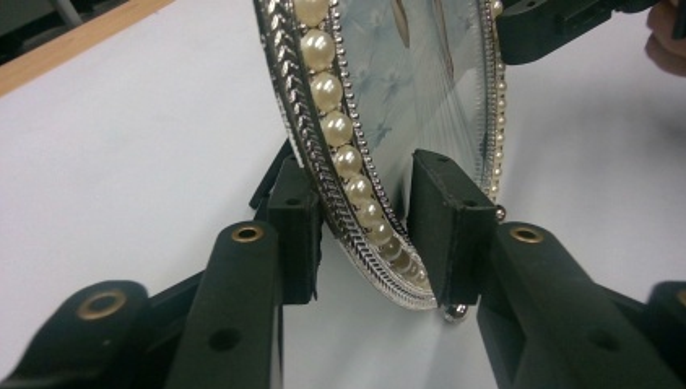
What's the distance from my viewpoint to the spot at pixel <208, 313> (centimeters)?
5.7 centimeters.
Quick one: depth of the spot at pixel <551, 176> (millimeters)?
205 millimeters.
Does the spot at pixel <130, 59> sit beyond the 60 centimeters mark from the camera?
No.
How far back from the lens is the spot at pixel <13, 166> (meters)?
0.224 meters.
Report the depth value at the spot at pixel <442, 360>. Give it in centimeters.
14.2 centimeters.
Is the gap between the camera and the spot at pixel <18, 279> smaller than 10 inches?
Yes.
